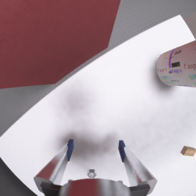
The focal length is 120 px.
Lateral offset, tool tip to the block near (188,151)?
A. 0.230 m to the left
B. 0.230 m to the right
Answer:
B
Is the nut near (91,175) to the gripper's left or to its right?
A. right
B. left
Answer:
B
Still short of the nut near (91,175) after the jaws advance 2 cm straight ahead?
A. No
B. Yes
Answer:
B
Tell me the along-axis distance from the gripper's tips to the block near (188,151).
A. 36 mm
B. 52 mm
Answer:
A
